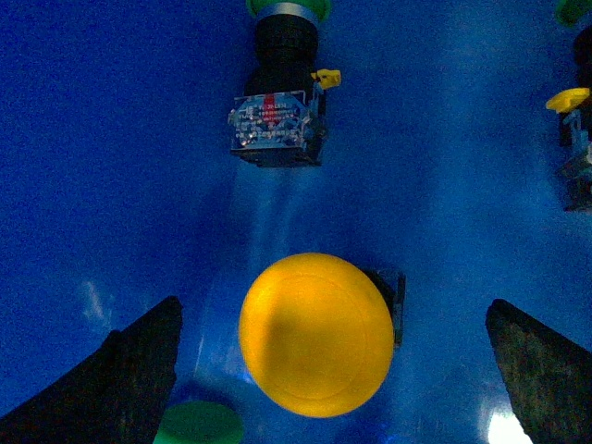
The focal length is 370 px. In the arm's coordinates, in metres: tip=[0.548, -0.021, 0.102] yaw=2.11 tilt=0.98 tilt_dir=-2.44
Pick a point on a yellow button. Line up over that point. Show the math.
Yellow button: at (317, 334)
Spot straight below the gripper: (328, 304)
Error right in the image: about -0.001 m
Error up in the image: about -0.010 m
Image right, in the arm's axes = (cos(yaw), sin(yaw)) = (cos(2.11), sin(2.11)) = (-0.513, 0.858)
Image up, in the arm's axes = (-sin(yaw), cos(yaw)) = (-0.858, -0.513)
Move = error right * image right + error up * image up = -0.001 * (-0.513, 0.858) + (-0.010) * (-0.858, -0.513) = (0.009, 0.004) m
Goal = tip + move = (0.548, -0.021) + (0.009, 0.004) = (0.557, -0.017) m
Distance to move = sqrt(0.009^2 + 0.004^2) = 0.010 m
Lined up to begin with (within 0.02 m)? 0.010 < 0.02, so yes
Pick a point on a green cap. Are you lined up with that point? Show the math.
Green cap: at (199, 423)
Spot straight below the gripper: (328, 304)
Error right in the image: about -0.062 m
Error up in the image: about -0.034 m
Image right, in the arm's axes = (cos(yaw), sin(yaw)) = (cos(2.11), sin(2.11)) = (-0.513, 0.858)
Image up, in the arm's axes = (-sin(yaw), cos(yaw)) = (-0.858, -0.513)
Move = error right * image right + error up * image up = -0.062 * (-0.513, 0.858) + (-0.034) * (-0.858, -0.513) = (0.061, -0.036) m
Goal = tip + move = (0.548, -0.021) + (0.061, -0.036) = (0.609, -0.057) m
Distance to move = sqrt(0.061^2 + (-0.036)^2) = 0.071 m
Lined up (within 0.02 m)? 0.071 >= 0.02, so no
